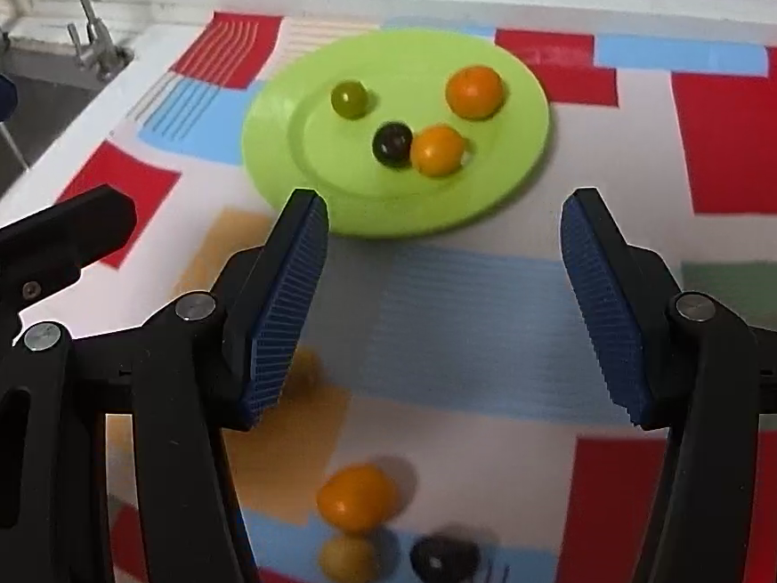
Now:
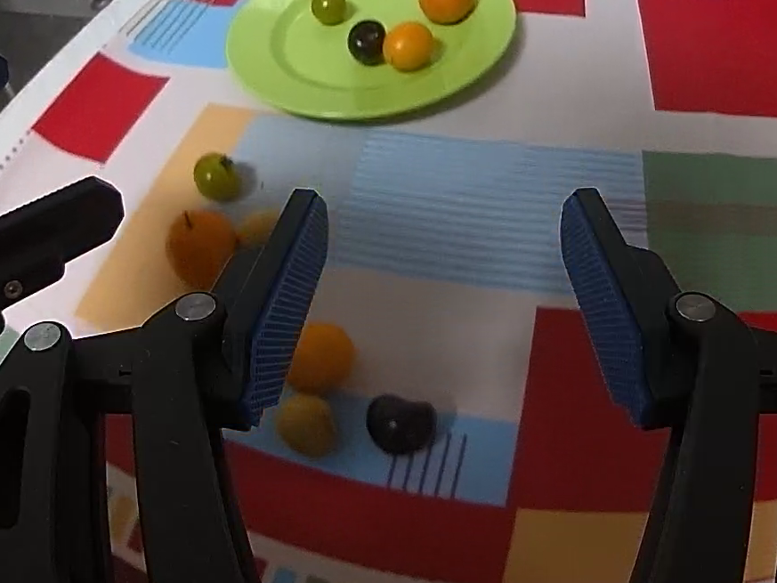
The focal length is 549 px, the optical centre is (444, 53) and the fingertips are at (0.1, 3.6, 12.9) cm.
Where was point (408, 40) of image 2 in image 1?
[437, 146]
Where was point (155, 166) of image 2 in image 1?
[170, 277]
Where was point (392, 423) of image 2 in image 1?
[436, 562]
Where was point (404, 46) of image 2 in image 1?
[433, 153]
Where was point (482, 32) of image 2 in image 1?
[514, 130]
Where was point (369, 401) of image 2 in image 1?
[413, 543]
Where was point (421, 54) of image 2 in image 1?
[451, 160]
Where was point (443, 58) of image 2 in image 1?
[474, 161]
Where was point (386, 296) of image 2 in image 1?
[423, 430]
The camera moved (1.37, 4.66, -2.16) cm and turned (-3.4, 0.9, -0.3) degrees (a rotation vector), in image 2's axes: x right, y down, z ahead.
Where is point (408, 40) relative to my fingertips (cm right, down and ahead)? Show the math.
Match in image 1: (437, 146)
Lens distortion: small
Without the rotation = (437, 146) rotated by (3.4, -0.9, 0.3) degrees = (428, 113)
Parallax in y = 113 - 40 = 73 px
Pixels from centre = 113 - 53 = 60 px
Depth = (focal length × move down - pixels from centre × move ahead) / parallax = (549 × 4.66 - 60 × (-2.16)) / 73 = (2558.34 - (-129.6)) / 73 = 2687.94 / 73 = 36.8 cm
Right of the camera = (x - centre x) × depth / focal length = (408 - 444) × 36.8 / 549 = -2.4 cm
Down from the camera = (y - centre y) × depth / focal length = (40 - 53) × 36.8 / 549 = -0.9 cm
From the fingertips = (right, down, depth) - fingertips = (-2.4, -0.9, 36.8) - (0.1, 3.6, 12.9) = (-2.5, -4.5, 23.9) cm
Between the fingers? no
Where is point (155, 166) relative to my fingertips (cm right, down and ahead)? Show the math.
Match in image 1: (170, 277)
Lens distortion: too large to triangulate
Depth ≈ 31.6 cm
Right of the camera ≈ -18.8 cm
Down from the camera ≈ 7.4 cm
From the fingertips = (right, down, depth) - fingertips = (-18.8, 7.4, 31.6) - (0.1, 3.6, 12.9) = (-18.9, 3.8, 18.7) cm
Between the fingers? no
